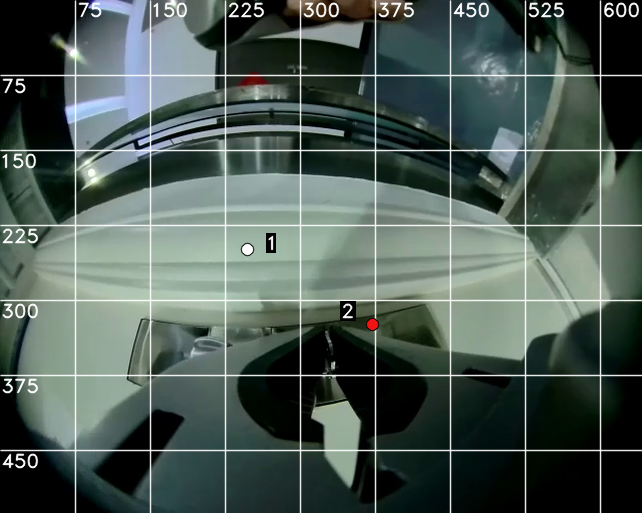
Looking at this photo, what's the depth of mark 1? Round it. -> Maybe 13 cm.
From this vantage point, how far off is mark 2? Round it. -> Close to 12 cm.
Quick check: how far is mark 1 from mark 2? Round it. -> About 13 cm, straight-line.
